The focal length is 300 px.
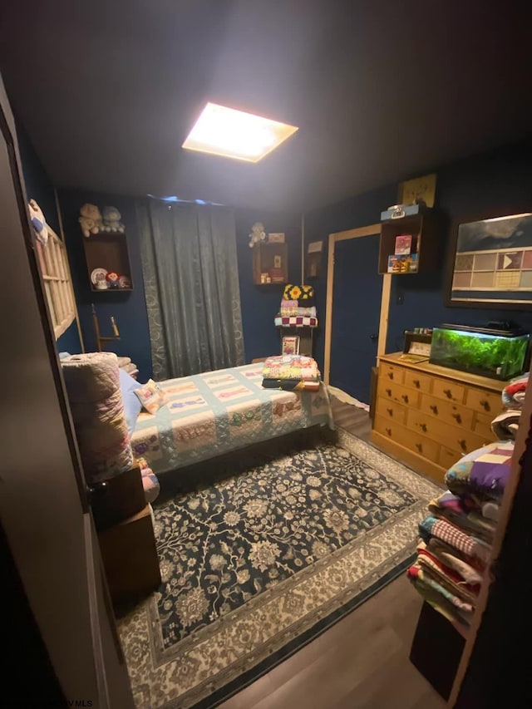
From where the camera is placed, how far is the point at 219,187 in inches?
115

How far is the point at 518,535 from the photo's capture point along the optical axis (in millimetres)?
487

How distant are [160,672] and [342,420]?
8.12 feet

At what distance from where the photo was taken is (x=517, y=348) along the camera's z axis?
197cm

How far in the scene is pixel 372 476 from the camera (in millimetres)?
2322

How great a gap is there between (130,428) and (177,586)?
962 mm

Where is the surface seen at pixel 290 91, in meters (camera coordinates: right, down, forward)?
(0.12, -1.30, 1.46)

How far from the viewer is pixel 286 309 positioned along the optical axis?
417 centimetres

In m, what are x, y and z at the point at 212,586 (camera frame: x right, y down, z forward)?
(-0.28, 1.21, 1.54)

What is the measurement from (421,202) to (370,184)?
0.67 meters

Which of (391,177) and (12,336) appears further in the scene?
(391,177)

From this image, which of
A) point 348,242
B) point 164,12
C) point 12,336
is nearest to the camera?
point 12,336

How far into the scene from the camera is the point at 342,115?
5.53ft

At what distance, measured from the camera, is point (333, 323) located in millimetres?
4020

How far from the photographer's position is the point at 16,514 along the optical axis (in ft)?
0.95

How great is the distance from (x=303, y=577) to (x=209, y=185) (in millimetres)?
3212

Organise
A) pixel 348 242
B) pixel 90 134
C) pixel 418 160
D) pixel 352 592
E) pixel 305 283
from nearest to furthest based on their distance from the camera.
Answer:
pixel 352 592 < pixel 90 134 < pixel 418 160 < pixel 348 242 < pixel 305 283

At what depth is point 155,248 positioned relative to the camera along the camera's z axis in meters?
3.34

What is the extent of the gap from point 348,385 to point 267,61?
10.9 ft

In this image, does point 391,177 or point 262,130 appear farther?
point 391,177

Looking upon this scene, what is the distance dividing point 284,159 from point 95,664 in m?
2.74

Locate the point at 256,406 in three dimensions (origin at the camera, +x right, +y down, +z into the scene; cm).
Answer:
(-8, 41, 237)

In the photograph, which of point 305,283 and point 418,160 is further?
point 305,283
